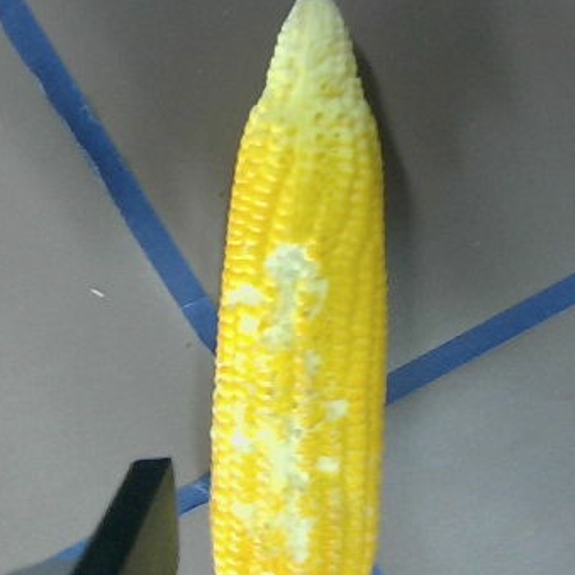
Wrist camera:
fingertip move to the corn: 25mm left, then 10mm up, then 55mm forward
